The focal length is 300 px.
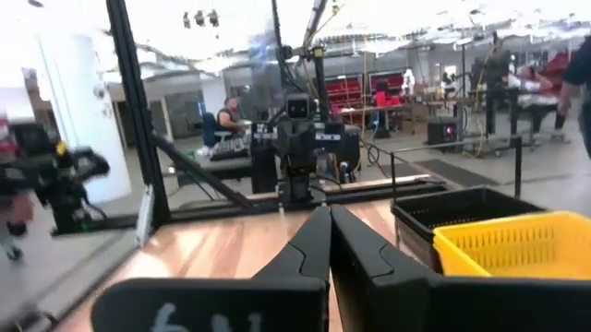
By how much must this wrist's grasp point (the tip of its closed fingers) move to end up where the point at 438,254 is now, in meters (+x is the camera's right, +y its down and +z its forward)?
(0.144, 0.077, 0.221)

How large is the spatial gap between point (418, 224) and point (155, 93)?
15.650 feet

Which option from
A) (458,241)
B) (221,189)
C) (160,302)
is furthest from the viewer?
(221,189)

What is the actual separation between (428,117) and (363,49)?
1595mm

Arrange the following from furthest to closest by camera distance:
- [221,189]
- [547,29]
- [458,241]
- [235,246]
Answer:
[547,29] → [221,189] → [235,246] → [458,241]

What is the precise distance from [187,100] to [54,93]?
1.625 meters

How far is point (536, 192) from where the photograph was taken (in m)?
3.007

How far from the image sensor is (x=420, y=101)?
16.320 ft

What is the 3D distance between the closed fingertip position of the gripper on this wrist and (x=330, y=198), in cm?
67.9

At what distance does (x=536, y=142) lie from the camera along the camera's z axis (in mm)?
4816

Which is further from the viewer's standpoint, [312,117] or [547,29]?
[547,29]

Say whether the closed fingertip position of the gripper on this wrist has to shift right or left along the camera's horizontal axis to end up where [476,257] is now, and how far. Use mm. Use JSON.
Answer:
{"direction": "right", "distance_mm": 185}

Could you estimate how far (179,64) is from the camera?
14.172ft

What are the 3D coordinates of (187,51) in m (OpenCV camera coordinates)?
(-1.619, -1.706, 4.285)

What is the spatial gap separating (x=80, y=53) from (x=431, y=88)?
5247mm

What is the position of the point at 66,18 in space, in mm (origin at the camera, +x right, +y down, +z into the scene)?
(-3024, -1942, 3805)

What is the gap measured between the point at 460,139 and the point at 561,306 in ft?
18.615

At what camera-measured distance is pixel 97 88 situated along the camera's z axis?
13.724 ft

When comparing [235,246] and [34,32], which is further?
[34,32]

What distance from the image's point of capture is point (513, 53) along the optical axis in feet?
15.174

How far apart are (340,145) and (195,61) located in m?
4.318

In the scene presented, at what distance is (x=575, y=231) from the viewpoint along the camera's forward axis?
1.007 feet

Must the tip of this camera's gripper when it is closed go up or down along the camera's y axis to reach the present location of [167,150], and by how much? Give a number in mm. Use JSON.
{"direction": "up", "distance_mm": 63}

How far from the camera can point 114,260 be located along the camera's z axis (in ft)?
1.983

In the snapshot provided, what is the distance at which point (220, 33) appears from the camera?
4227 mm

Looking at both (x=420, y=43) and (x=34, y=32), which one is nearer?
(x=34, y=32)

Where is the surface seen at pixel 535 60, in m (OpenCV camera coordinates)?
(3.666, -1.693, 4.583)
